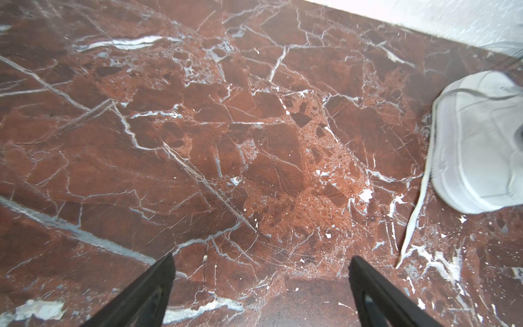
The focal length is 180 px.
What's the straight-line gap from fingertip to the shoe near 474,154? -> ~321 millimetres.
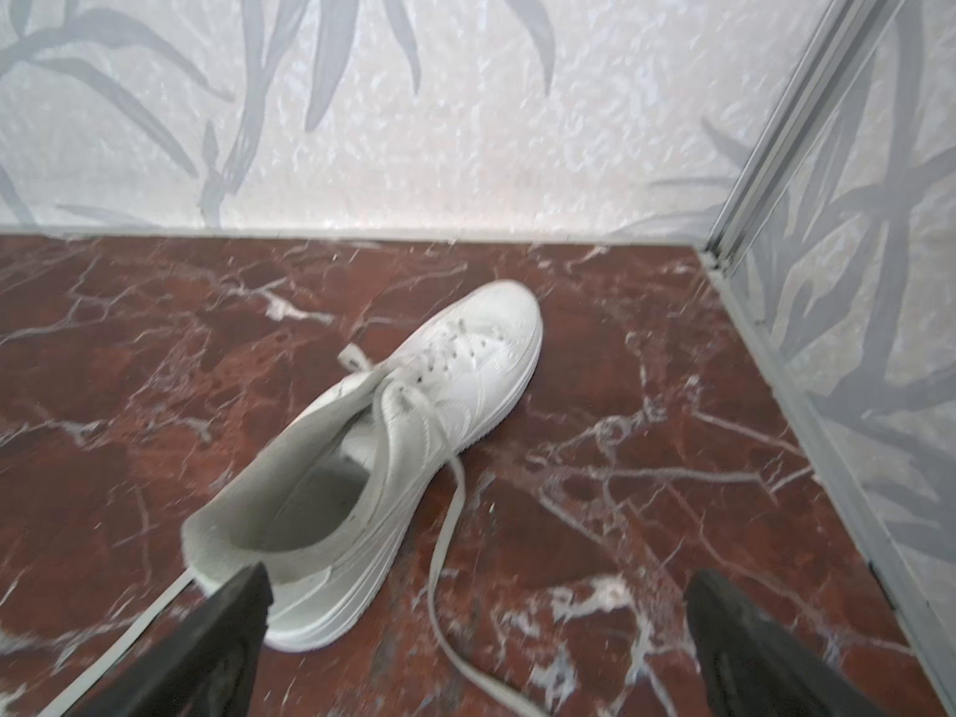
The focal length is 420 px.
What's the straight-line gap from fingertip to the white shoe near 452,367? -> ~172 millimetres.
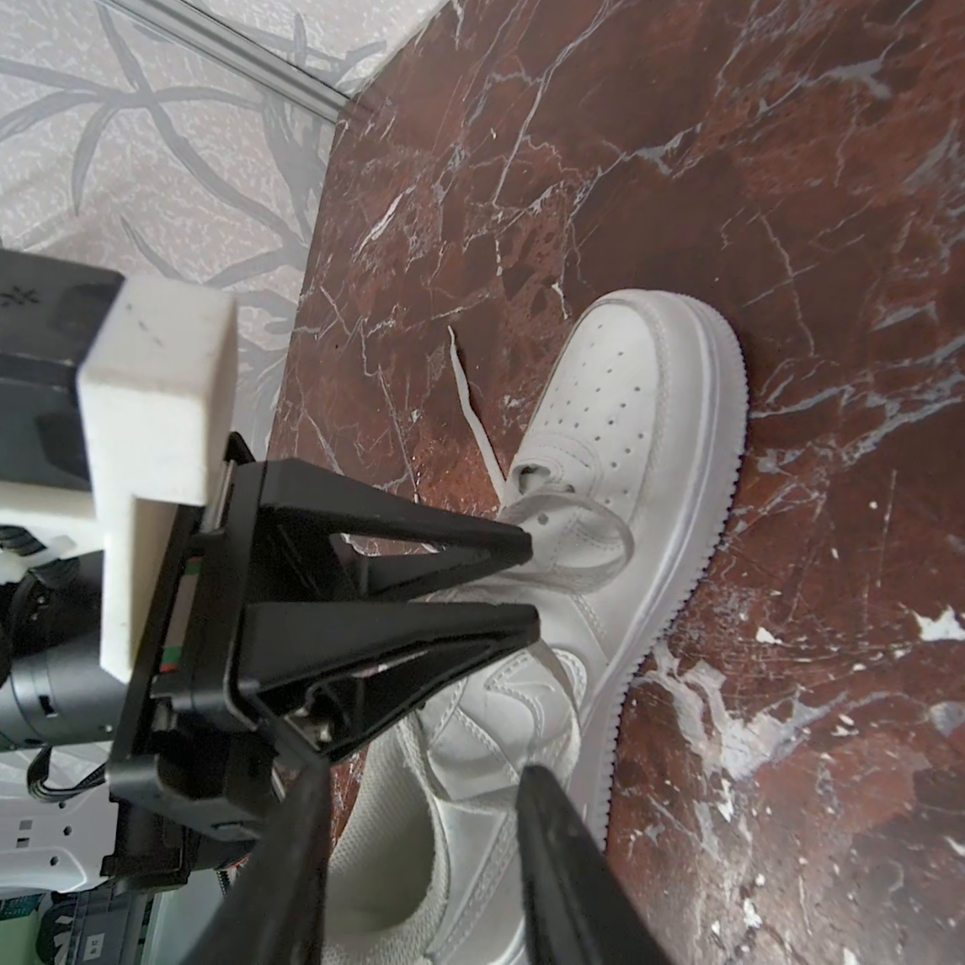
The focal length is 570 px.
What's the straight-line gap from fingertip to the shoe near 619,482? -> ~139 millimetres.
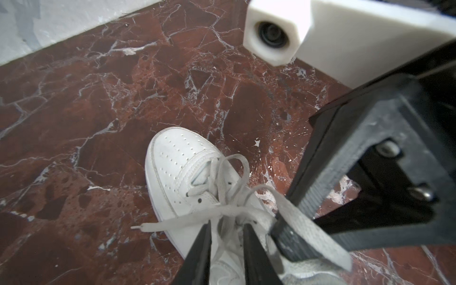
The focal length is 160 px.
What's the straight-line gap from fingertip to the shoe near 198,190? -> ~58 millimetres.
